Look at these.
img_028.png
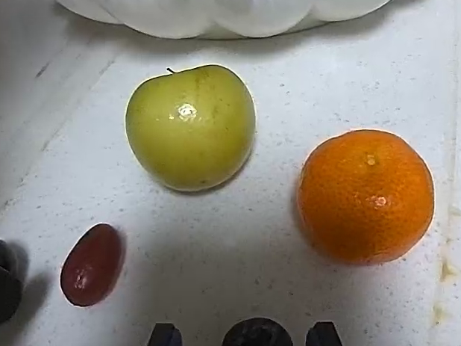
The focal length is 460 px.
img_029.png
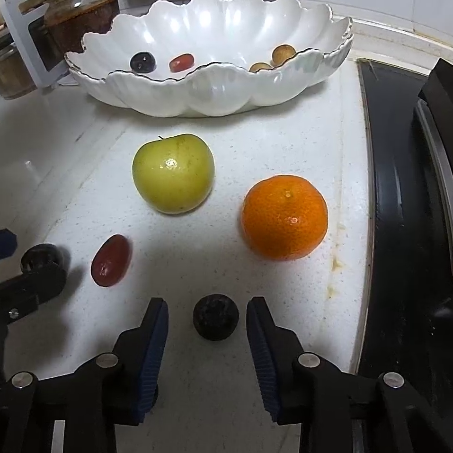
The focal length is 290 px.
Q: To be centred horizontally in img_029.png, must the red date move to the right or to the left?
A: right
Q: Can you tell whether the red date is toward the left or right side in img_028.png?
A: left
